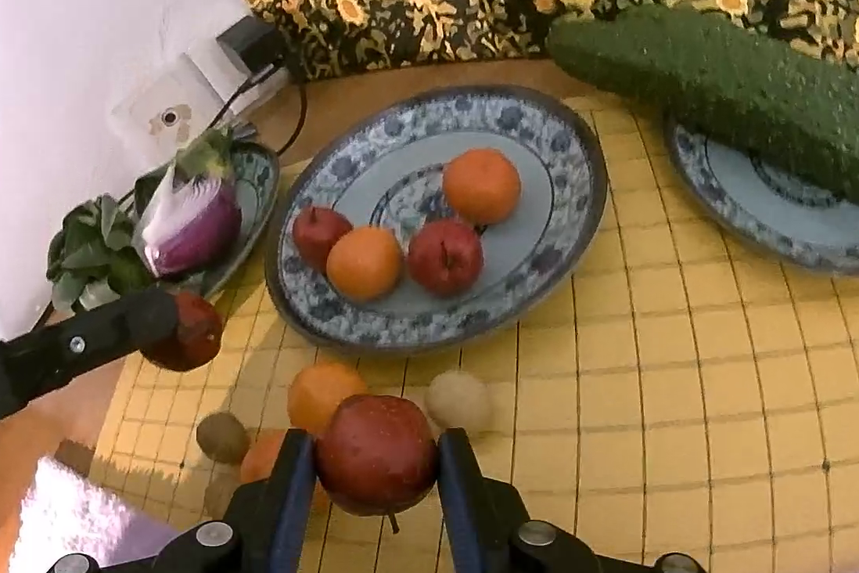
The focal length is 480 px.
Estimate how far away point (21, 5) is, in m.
0.259
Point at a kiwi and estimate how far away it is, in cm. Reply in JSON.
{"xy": [221, 436], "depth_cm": 20.5}
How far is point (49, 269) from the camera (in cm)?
26.6
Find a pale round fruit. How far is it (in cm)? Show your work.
Pixel: (458, 402)
Endpoints: (425, 394), (494, 408)
Size in pixels = sqrt((494 - 425)**2 + (408 - 394)**2) = 70 px
True size ~ 2.6 cm
Distance from the camera = focal length * true size / size in pixels = 480 * 2.6 / 70 = 17.8 cm
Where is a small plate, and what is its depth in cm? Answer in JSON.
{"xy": [769, 216], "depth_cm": 15.4}
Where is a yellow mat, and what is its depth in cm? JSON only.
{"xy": [691, 419], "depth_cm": 14.0}
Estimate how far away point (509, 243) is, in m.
0.208
